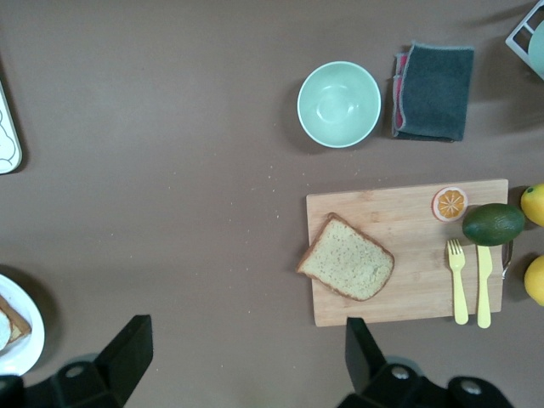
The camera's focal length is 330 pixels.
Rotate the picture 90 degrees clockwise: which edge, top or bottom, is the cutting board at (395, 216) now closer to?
bottom
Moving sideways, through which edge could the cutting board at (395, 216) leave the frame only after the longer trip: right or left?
left
